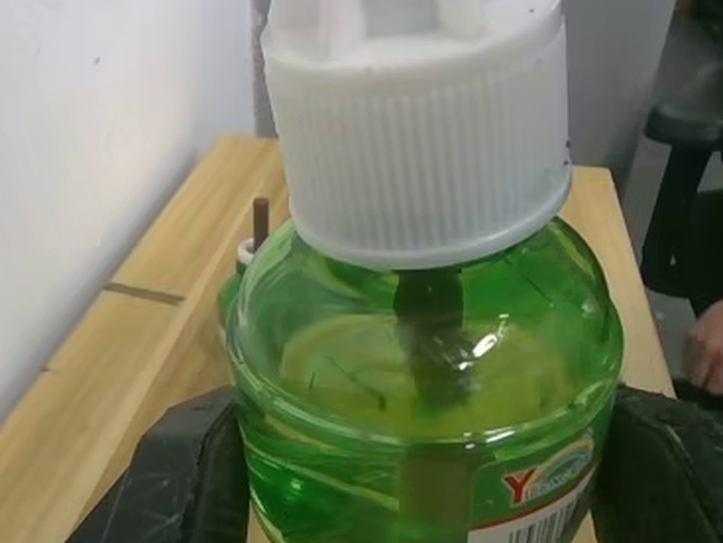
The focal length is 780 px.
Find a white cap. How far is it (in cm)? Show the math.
Position in the image: (415, 36)
Opposite edges: (267, 73), (565, 59)
Apparent size = √((565 − 267)² + (73 − 59)²) = 298 px
Physical size ≈ 2.4 cm
Distance from the camera = focal length × physical size / apparent size = 780 × 2.4 / 298 = 6.3 cm
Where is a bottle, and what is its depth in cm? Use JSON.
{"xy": [423, 329], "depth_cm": 7.0}
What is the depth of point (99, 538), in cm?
6.5
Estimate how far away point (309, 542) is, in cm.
8.5
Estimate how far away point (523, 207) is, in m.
0.065
